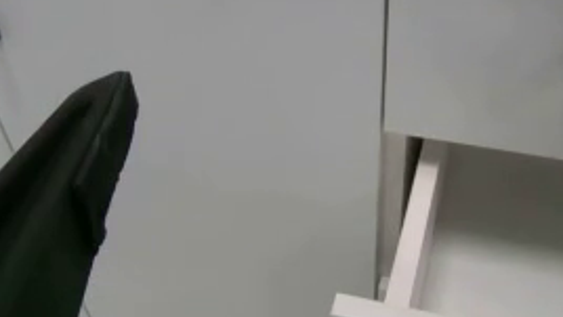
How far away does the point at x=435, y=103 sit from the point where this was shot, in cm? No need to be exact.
The camera is 52 centimetres from the point at x=435, y=103.

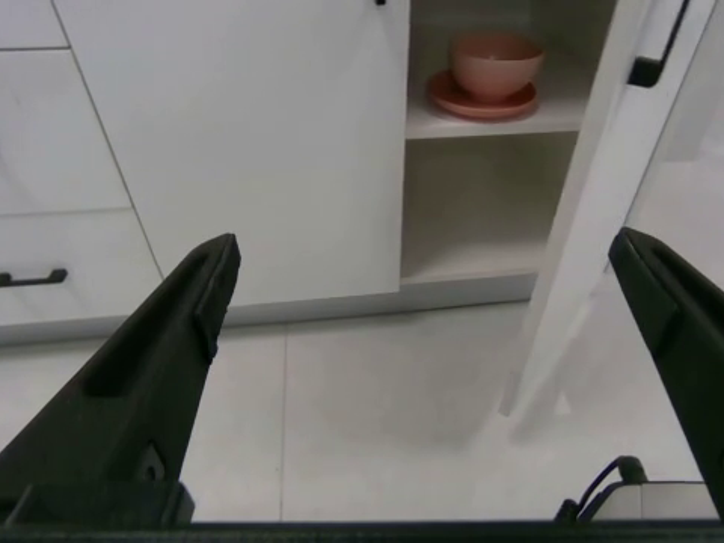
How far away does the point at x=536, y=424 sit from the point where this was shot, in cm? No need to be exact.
The camera is 76 centimetres from the point at x=536, y=424.

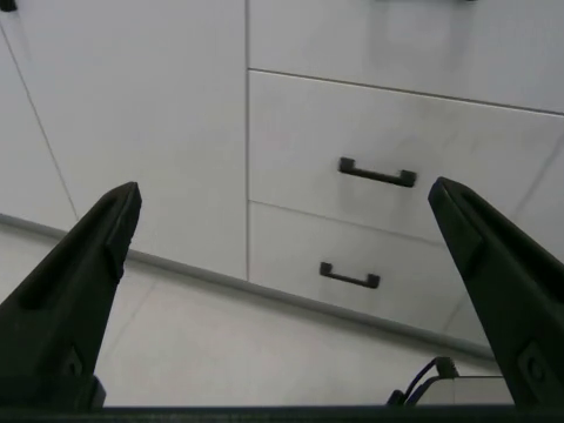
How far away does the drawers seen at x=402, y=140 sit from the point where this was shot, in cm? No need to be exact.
The camera is 48 centimetres from the drawers seen at x=402, y=140.

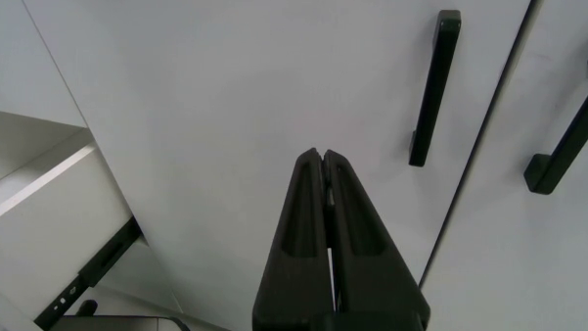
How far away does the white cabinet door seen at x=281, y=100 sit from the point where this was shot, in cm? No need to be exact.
The camera is 24 centimetres from the white cabinet door seen at x=281, y=100.

